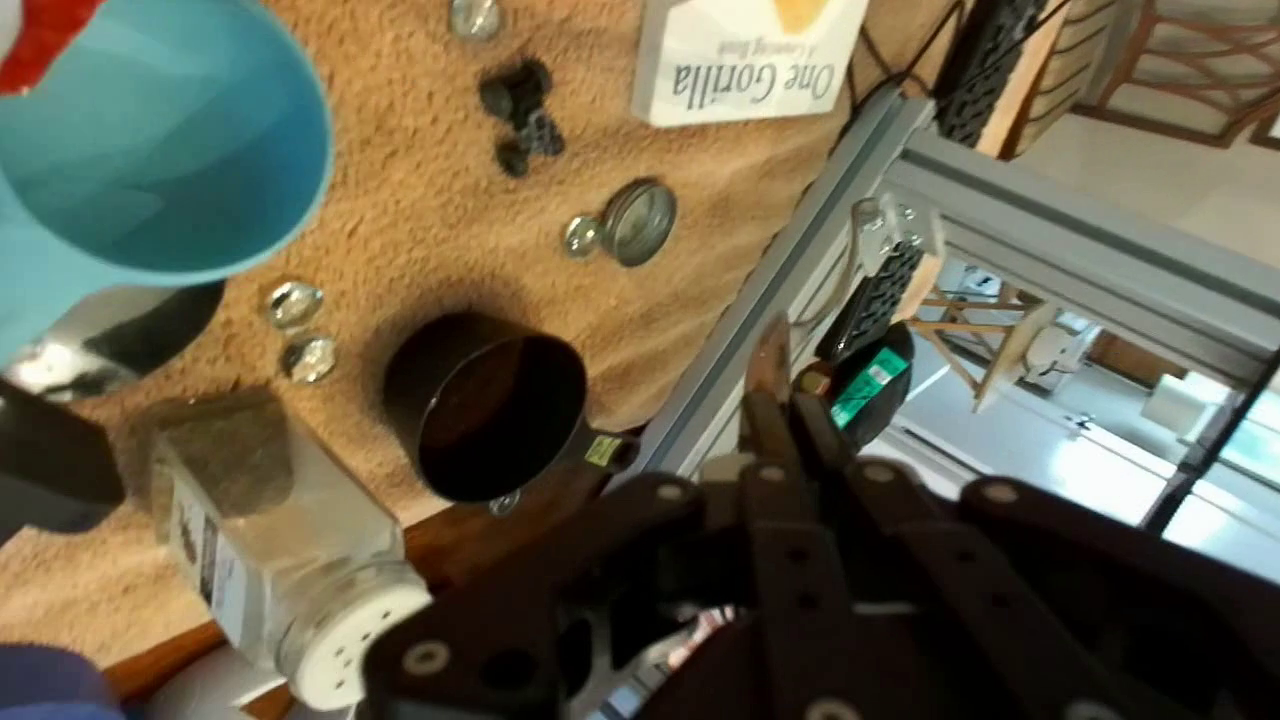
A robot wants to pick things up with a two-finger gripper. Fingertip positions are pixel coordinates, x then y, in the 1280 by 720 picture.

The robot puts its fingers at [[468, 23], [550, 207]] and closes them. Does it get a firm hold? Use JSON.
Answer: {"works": true}

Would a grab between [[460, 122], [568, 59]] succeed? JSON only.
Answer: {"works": true}

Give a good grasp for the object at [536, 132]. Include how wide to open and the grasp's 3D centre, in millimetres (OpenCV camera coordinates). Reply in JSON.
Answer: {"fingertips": [[457, 177], [583, 66]], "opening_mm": 68, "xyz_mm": [-46, -91, 274]}

